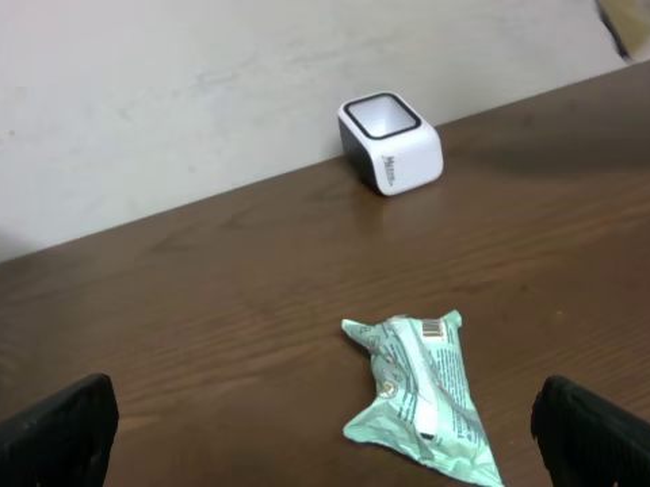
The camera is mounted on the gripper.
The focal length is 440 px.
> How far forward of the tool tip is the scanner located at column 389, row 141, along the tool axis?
around 41.0 centimeters
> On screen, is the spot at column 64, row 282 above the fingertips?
yes
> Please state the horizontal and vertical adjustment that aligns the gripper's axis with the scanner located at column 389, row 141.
right: 7.4 centimeters / down: 3.8 centimeters
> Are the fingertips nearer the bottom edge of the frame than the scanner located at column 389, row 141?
yes
